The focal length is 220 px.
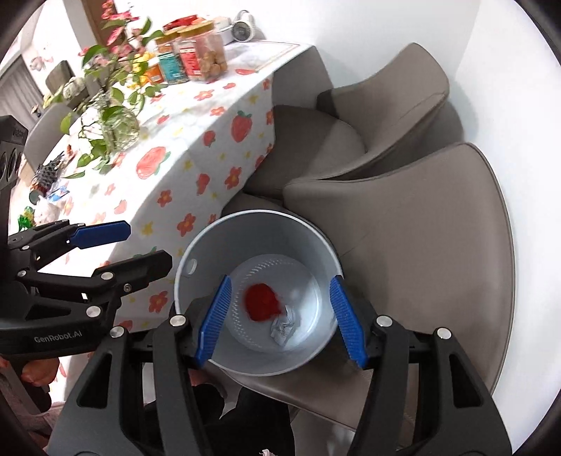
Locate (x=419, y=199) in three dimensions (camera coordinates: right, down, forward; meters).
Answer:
(0.204, -0.038, 0.267)

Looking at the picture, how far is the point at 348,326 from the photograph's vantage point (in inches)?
3.46

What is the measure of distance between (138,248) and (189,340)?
326mm

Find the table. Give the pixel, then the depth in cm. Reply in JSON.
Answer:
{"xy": [182, 140], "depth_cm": 35.9}

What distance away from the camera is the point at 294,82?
739mm

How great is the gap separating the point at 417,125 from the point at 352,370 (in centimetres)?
44.1

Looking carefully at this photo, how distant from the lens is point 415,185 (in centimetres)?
28.0

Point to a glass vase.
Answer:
(119, 130)

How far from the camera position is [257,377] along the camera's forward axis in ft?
1.131

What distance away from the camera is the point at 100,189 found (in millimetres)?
328

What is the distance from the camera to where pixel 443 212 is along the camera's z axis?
0.219 meters

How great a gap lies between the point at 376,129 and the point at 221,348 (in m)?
0.694

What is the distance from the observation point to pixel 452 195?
20.7 cm

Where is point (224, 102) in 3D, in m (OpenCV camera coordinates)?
(-0.121, -0.268, 0.405)

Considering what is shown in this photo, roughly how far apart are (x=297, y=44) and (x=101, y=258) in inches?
33.71

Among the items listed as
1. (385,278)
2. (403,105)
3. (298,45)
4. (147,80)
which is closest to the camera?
(385,278)

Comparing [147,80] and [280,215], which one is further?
[147,80]

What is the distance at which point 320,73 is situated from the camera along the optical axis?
66.8cm

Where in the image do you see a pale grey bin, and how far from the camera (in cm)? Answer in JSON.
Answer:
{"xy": [245, 225], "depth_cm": 32.8}

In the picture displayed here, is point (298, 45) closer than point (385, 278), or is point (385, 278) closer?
point (385, 278)
